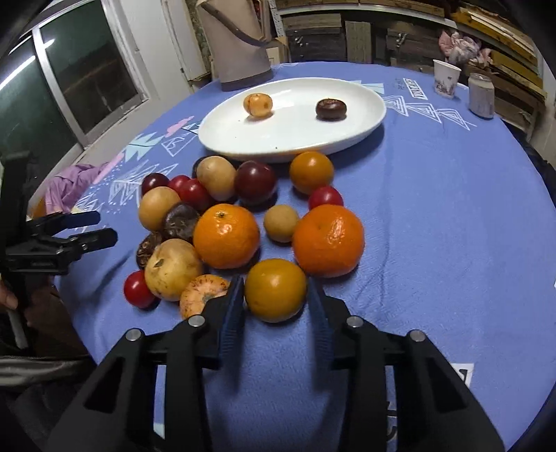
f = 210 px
For the plate versus the blue cloth, the deeper object is the plate.
The camera sees the dark brown fruit @ (329, 109) at a depth of 23.8 centimetres.
Straight-line distance, the plate @ (294, 129) to the dark brown fruit @ (329, 109): 5.4 centimetres.
